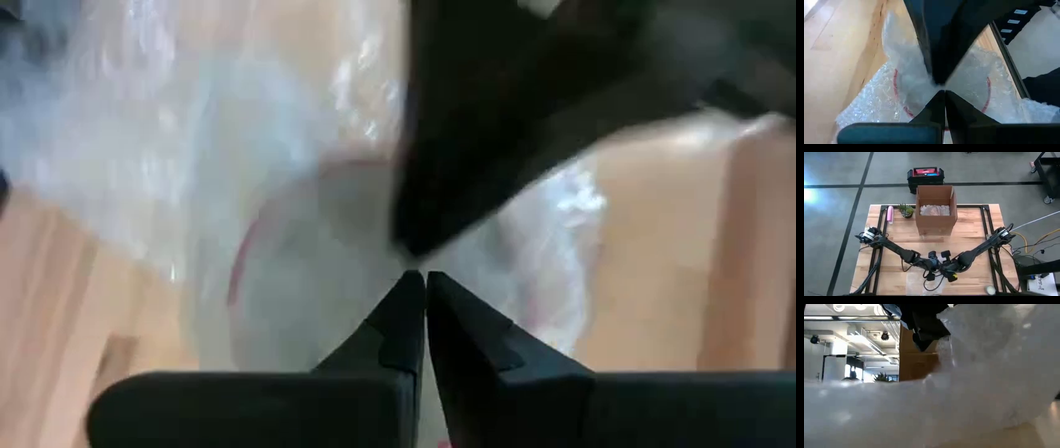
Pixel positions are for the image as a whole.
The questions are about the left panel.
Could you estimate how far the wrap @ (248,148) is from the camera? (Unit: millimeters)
173
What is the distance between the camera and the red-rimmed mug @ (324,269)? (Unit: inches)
7.1
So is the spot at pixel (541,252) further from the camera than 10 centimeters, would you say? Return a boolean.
true
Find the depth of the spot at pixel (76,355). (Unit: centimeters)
16.0
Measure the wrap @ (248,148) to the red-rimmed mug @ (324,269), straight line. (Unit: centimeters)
6.2
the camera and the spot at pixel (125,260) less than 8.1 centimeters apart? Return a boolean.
false
